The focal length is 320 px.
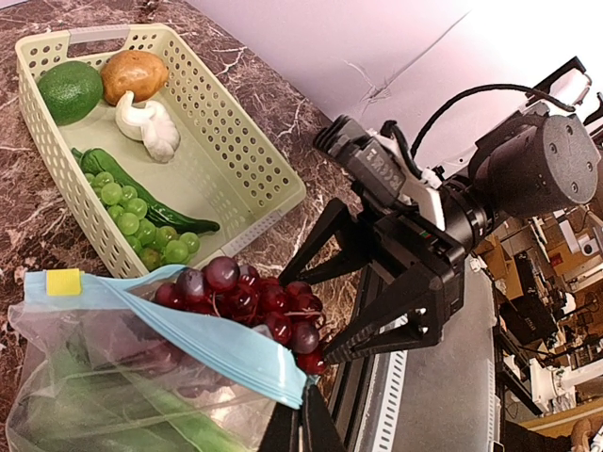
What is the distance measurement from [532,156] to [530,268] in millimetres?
3705

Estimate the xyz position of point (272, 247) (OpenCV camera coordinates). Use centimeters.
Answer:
(-2.5, 2.4, 39.5)

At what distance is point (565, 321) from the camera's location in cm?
298.7

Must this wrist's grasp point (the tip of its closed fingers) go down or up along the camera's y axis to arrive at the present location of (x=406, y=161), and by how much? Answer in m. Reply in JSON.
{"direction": "up", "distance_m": 0.089}

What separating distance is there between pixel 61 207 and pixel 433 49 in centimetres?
70.4

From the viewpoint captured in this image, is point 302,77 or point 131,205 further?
point 302,77

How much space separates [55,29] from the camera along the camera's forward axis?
1.050ft

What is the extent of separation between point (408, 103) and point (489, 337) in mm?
613

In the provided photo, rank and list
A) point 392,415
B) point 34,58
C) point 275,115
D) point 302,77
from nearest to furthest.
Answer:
point 34,58 → point 392,415 → point 275,115 → point 302,77

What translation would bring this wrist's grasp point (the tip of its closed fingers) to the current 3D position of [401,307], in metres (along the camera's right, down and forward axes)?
(0.057, -0.010, 0.074)

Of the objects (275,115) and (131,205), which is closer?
(131,205)

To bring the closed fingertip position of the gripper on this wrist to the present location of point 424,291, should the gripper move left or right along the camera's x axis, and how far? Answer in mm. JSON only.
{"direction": "right", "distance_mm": 68}

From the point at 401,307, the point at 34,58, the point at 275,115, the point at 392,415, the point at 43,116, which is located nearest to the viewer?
the point at 401,307

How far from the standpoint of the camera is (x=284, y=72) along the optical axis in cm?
70.2

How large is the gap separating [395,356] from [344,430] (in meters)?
0.153

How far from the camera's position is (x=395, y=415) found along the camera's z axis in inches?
14.84

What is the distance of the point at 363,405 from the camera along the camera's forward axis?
1.162 ft

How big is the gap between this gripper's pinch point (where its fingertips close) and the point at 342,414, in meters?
0.292

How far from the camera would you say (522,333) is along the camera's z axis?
3.007 meters

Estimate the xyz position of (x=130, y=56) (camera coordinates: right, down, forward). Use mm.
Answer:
(-190, -199, 308)

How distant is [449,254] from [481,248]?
11.620ft

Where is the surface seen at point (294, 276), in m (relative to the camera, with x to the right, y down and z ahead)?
(0.001, 0.037, 0.243)

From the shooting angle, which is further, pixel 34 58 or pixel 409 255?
pixel 34 58

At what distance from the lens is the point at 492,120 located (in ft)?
2.015

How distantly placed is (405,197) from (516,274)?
3611 mm

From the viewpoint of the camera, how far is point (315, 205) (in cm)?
48.7

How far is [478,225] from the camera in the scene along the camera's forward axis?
0.665ft
